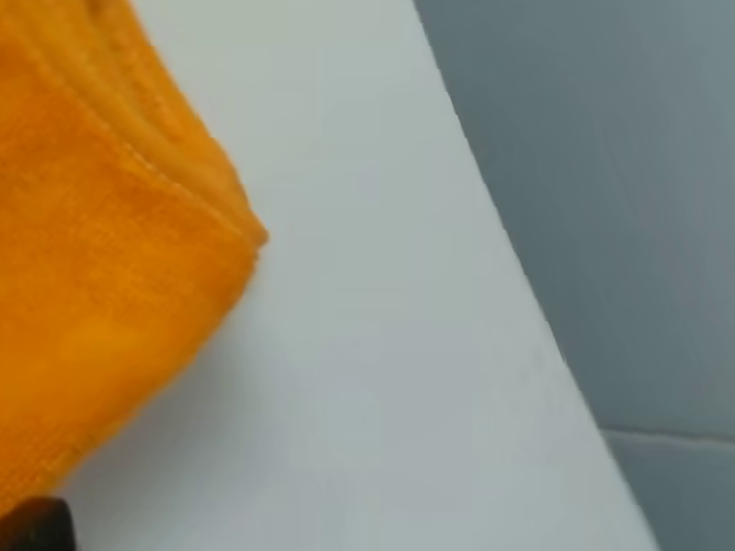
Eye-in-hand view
- If I'm looking through this camera, how far away is the spot at pixel (217, 81)?
[A] 43 cm
[B] 22 cm
- B
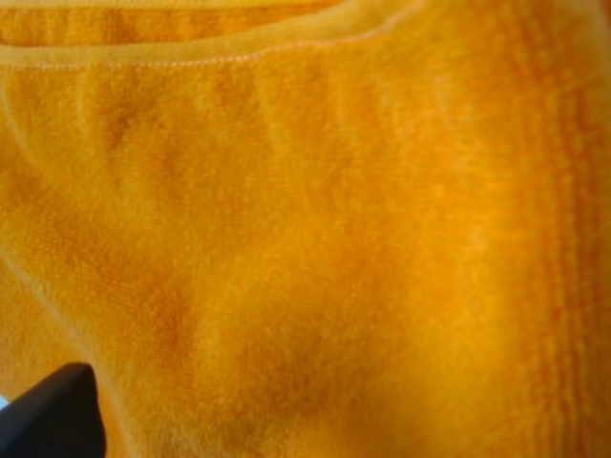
- If I'm looking through this camera, how far away is the spot at pixel (282, 429)?
[A] 9 cm
[B] 6 cm
[C] 14 cm
[D] 4 cm
- C
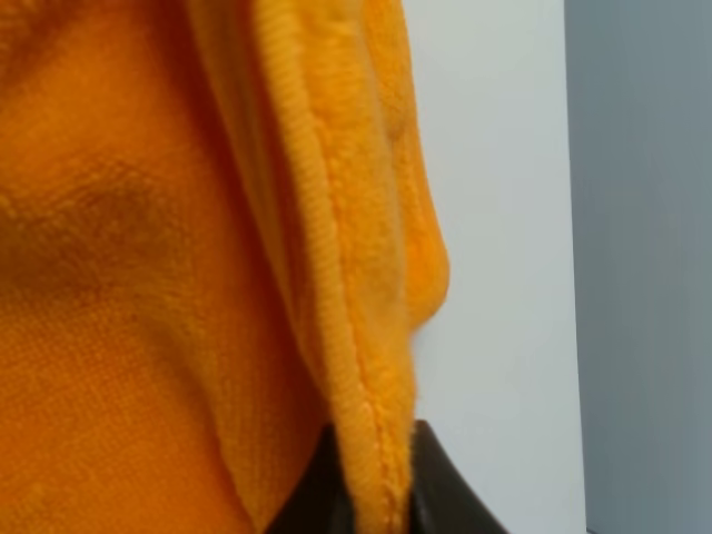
- If I'm looking through this camera, how far away is the spot at pixel (450, 423)?
[A] 26 cm
[B] 56 cm
[C] 17 cm
[D] 38 cm
- A
